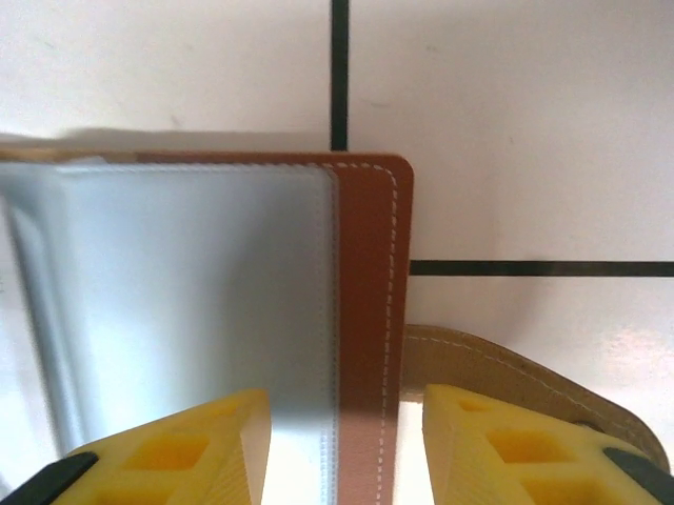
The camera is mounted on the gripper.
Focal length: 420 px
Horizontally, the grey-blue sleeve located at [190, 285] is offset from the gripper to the left.
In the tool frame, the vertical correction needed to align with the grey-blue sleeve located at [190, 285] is 2.7 cm up.
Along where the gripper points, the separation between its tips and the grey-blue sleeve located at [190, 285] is 0.9 cm.
